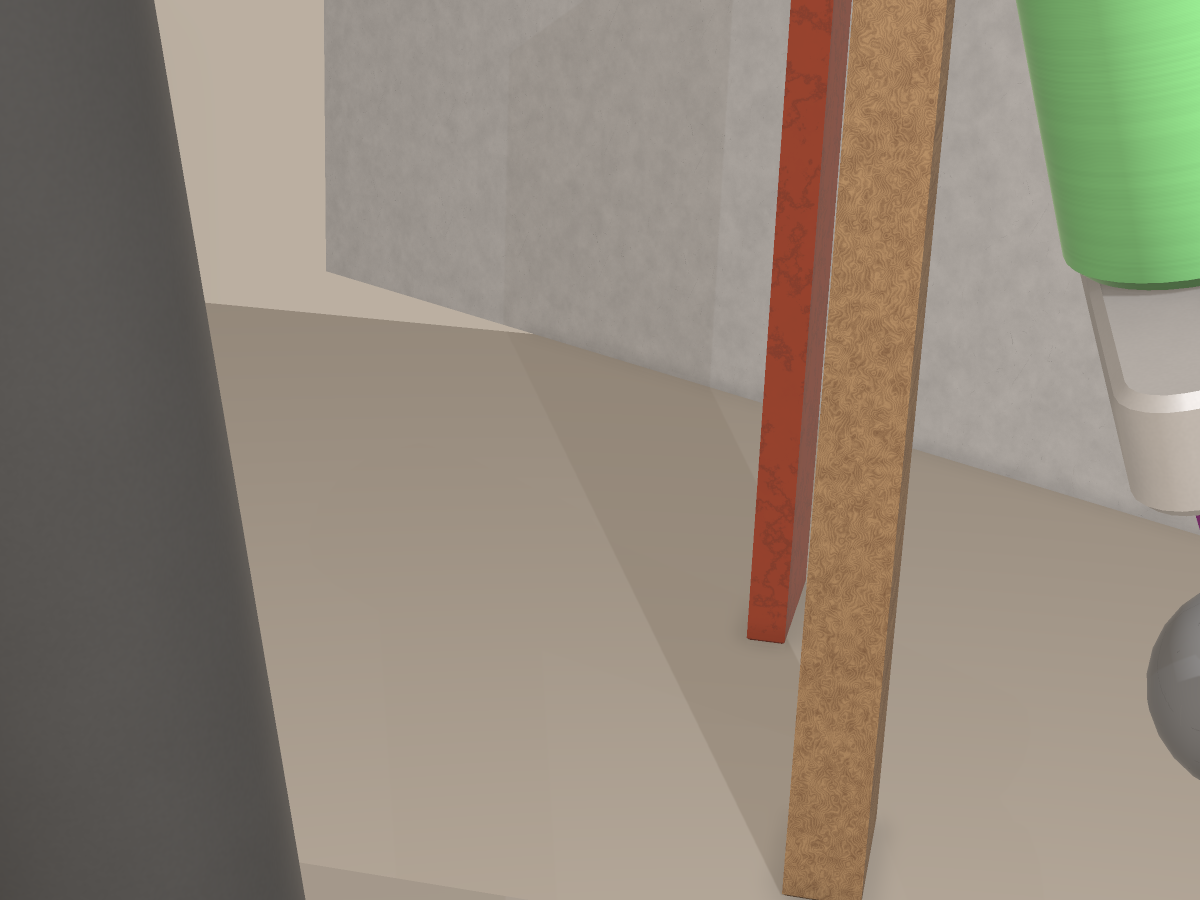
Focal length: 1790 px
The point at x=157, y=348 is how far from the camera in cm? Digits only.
21
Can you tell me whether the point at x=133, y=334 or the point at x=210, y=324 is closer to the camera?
point at x=133, y=334
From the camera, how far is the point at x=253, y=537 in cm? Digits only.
335
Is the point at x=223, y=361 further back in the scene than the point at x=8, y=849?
Yes
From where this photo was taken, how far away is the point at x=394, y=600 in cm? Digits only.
309
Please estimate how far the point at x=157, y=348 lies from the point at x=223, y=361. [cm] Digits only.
442
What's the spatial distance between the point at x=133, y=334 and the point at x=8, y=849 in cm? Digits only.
6
